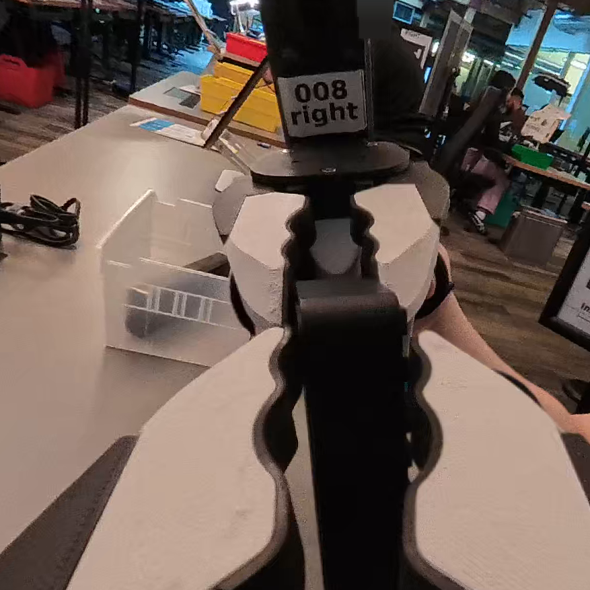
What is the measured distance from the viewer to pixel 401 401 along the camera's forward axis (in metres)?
0.13

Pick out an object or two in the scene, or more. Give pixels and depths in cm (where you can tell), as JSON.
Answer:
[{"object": "black USB hub", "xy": [355, 461], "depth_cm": 13.3}, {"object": "clear plastic bin", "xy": [166, 286]}]

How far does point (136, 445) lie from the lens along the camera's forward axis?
3.62 inches

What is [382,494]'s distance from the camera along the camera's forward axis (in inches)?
5.27

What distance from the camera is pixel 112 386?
489 mm

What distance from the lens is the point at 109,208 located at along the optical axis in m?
0.98

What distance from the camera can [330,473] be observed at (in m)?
0.13

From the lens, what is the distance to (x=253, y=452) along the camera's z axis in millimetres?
88
